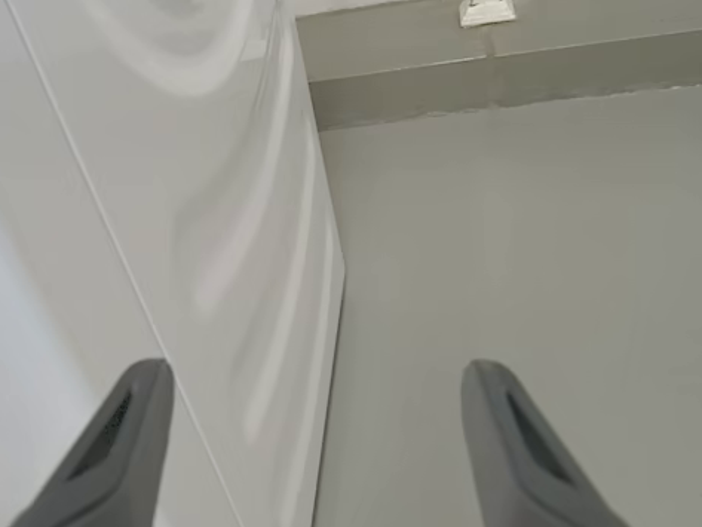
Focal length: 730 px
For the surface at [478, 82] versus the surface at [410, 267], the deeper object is the surface at [478, 82].
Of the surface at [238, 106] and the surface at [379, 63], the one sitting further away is the surface at [379, 63].
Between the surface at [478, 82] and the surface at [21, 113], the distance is 83 cm.
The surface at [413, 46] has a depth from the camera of 100 cm.
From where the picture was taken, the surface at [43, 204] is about 22 cm away.
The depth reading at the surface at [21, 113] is 22 cm.
